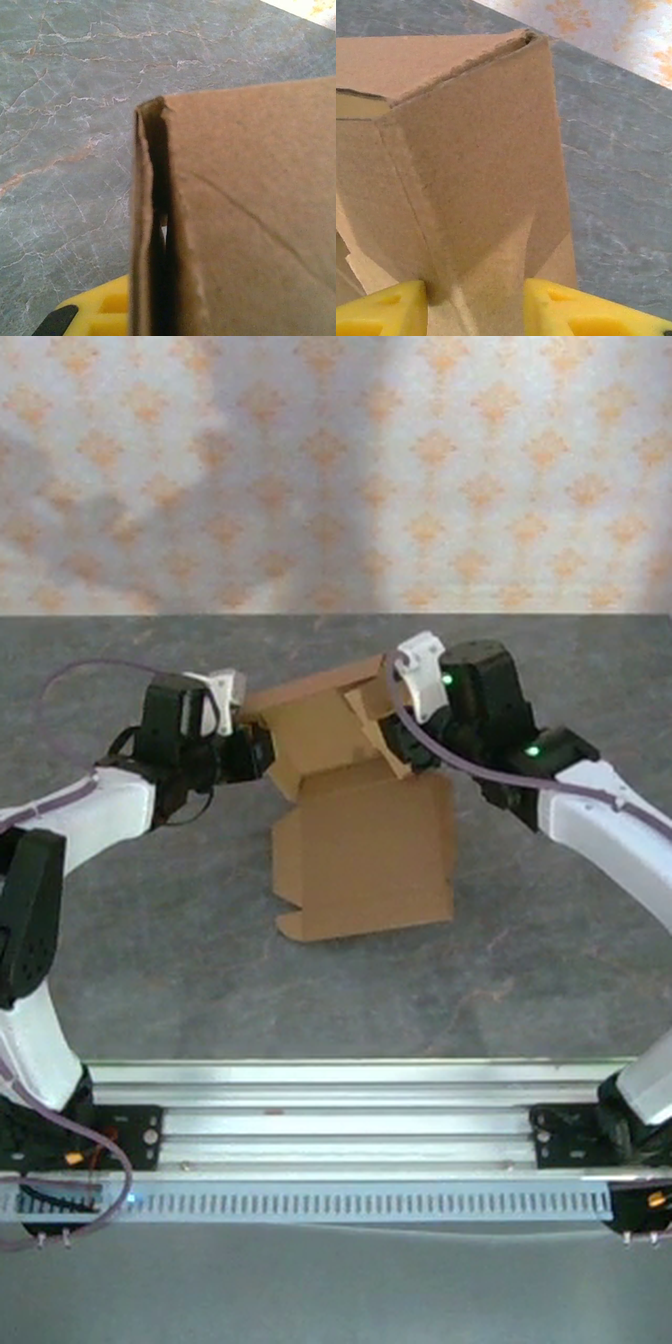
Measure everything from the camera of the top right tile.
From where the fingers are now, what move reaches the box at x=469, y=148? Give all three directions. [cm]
0.1 to the left, 4.3 up, 0.0 forward

